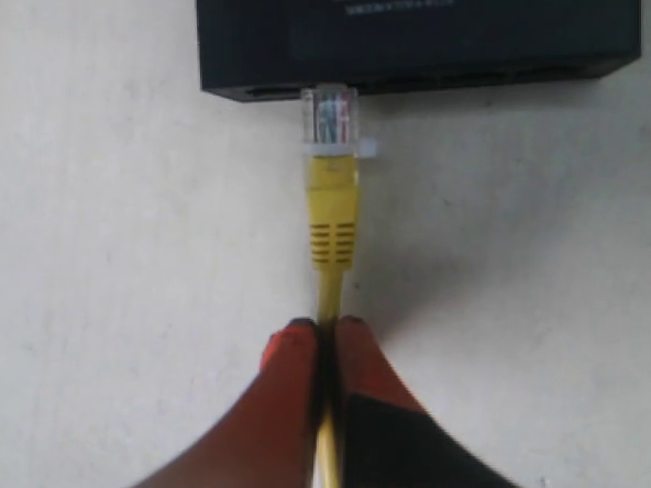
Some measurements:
> I'm wondering how far point (143, 347) is from point (356, 430). [cm] Leave out the unit.
8.9
> At which pixel can you see the black network box, and how far away, in cm?
(414, 29), 9.6 centimeters
> Can you estimate how far point (591, 387) is from point (407, 459) (cm)? Leave out the unit.
7.4
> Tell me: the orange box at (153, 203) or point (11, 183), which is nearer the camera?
No orange box in this image.
